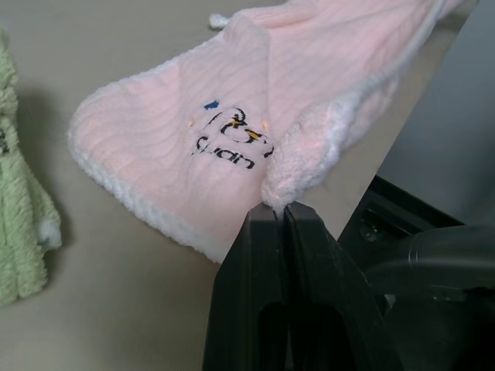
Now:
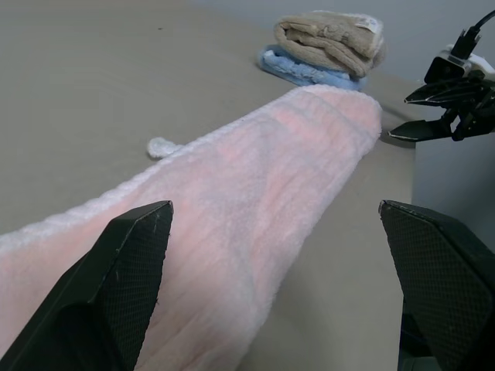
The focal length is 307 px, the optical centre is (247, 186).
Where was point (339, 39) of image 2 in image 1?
out of view
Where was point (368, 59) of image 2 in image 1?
out of view
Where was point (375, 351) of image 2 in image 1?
[376, 135]
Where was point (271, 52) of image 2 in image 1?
out of view
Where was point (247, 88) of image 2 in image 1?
out of view
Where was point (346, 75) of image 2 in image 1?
out of view
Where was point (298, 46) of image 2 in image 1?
out of view
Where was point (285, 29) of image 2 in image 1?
out of view
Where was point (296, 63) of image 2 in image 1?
out of view
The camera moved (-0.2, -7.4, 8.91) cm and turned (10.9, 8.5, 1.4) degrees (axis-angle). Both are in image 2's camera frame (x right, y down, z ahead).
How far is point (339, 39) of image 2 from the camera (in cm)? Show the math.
In image 1: out of view, so can't triangulate
Depth by eye ≈ 40.1 cm
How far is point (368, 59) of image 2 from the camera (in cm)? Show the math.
In image 1: out of view, so can't triangulate
Depth by eye ≈ 40.0 cm
